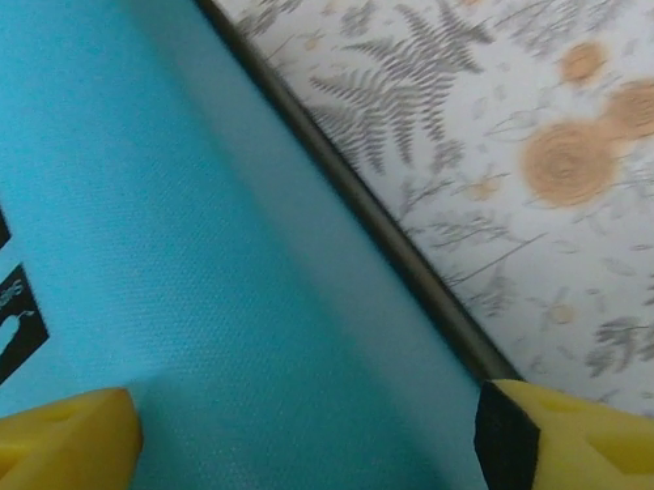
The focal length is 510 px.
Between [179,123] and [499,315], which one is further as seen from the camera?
[499,315]

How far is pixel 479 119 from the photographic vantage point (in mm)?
294

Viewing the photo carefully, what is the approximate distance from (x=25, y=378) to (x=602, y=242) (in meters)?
0.252

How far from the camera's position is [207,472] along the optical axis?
0.092 meters

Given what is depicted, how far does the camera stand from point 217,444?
0.306ft

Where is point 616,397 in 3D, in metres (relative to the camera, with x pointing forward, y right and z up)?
(0.245, 0.134, -0.071)

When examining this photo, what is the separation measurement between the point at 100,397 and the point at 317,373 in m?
0.040

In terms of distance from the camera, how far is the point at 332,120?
33.5 cm

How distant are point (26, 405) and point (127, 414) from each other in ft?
0.118

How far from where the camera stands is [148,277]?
0.343 feet

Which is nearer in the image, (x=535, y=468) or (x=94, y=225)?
(x=535, y=468)

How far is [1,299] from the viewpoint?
0.117 m

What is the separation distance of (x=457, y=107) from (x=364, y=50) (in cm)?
7.9

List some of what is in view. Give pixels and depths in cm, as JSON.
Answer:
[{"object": "blue shell", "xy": [162, 237], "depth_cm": 10.8}]

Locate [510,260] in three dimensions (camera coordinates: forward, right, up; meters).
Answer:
(0.275, 0.097, -0.008)

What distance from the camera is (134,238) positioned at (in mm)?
108

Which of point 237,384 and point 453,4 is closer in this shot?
point 237,384

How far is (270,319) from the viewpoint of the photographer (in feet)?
0.342
